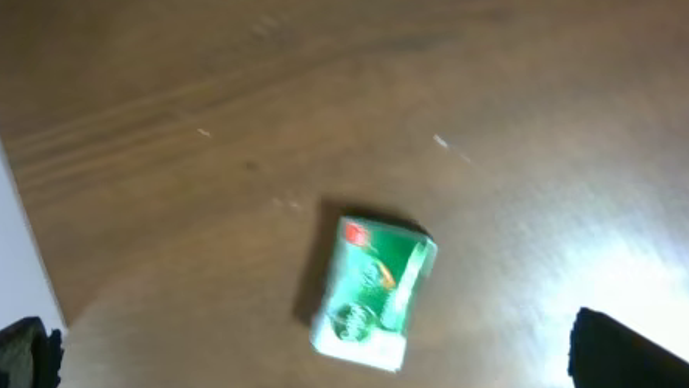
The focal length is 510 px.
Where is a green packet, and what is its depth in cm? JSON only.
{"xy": [384, 253], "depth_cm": 30.0}
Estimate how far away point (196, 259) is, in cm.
33.9
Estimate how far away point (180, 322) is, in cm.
34.6
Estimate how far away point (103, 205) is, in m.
0.34
